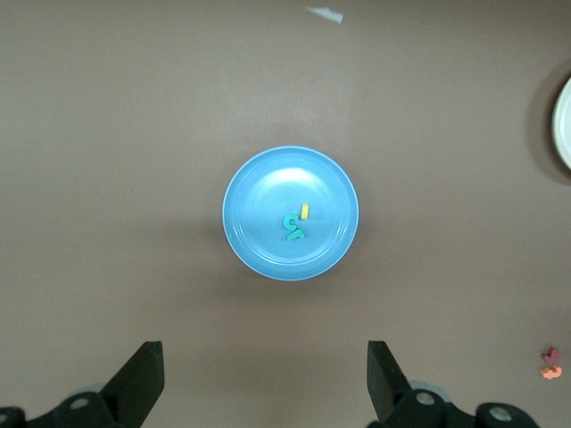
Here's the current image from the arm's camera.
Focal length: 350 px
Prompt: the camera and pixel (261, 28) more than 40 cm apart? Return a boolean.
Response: true

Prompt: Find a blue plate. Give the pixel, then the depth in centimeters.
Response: (268, 241), 52.3 cm

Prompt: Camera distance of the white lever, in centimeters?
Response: not in frame

